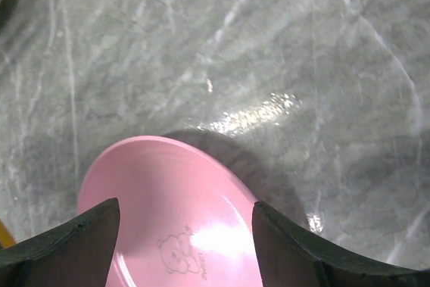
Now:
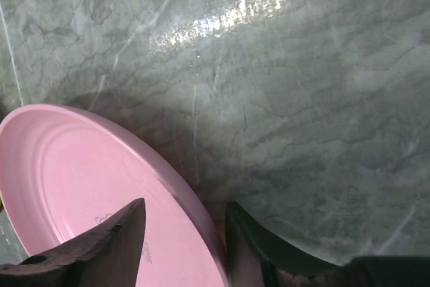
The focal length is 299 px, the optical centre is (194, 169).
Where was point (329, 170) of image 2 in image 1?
[270, 177]
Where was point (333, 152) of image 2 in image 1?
[269, 165]
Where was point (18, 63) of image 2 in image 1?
[79, 139]
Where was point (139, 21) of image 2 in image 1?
[157, 105]
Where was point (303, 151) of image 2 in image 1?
[254, 167]
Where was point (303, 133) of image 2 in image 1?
[251, 156]
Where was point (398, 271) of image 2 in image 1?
on the gripper
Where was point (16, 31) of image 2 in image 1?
[81, 118]
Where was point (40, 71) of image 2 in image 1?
[93, 142]
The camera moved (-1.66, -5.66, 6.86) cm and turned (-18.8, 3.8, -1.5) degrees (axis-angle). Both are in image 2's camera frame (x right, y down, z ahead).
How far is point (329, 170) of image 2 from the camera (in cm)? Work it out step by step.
Same point in image 1: (270, 177)
Lens distortion: small
Corrected for the turn = (270, 177) rotated by (18.8, -3.8, 1.5) degrees = (253, 79)
Disparity in y = 79 - 170 = -91 px
Pixels from centre = 79 - 169 = -90 px
Depth = (focal length * move down - pixels from centre * move ahead) / disparity = (299 * (-5.66) - (-90) * 6.86) / (-91) = (-1692.34 - (-617.4)) / (-91) = -1074.94 / (-91) = 11.8 cm
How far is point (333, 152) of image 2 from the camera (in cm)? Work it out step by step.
Same point in image 1: (269, 165)
Lens distortion: small
Corrected for the turn = (269, 165) rotated by (18.8, -3.8, 1.5) degrees = (253, 65)
Disparity in y = 65 - 152 = -87 px
Pixels from centre = 65 - 169 = -104 px
Depth = (focal length * move down - pixels from centre * move ahead) / disparity = (299 * (-5.66) - (-104) * 6.86) / (-87) = (-1692.34 - (-713.44)) / (-87) = -978.9 / (-87) = 11.3 cm
